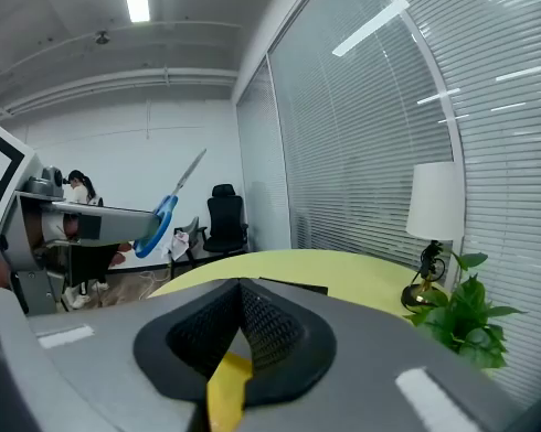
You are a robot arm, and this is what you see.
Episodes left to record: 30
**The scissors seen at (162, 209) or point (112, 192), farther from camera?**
Point (112, 192)

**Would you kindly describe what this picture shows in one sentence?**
A gripper's camera looks across a yellow-green table with a lamp and a leafy plant beside window blinds, while a pair of blue-handled scissors is held up on the left and a person is in the background.

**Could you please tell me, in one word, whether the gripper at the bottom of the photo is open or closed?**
Closed

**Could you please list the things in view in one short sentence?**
I can see scissors, a table, a white-shaded lamp, a green plant, a black office chair, window blinds, a person and gripper parts.

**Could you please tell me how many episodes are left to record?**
30 episodes

